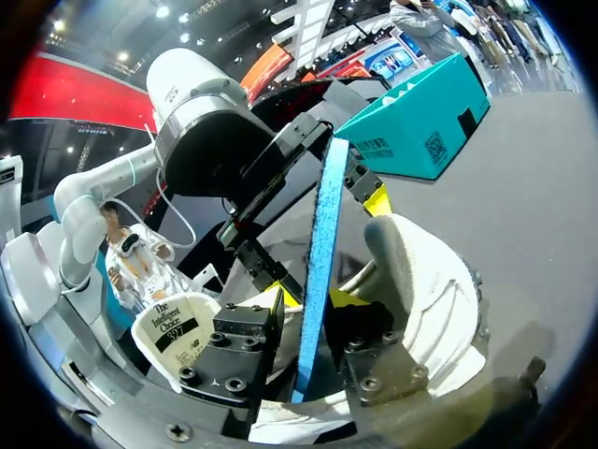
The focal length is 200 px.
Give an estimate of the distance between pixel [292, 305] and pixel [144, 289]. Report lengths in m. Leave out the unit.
1.239
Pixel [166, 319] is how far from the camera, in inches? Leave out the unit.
3.4
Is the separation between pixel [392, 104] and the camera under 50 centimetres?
yep
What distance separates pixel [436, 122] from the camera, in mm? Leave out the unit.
240
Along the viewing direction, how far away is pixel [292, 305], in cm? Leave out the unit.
14.6
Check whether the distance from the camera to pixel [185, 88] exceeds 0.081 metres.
yep
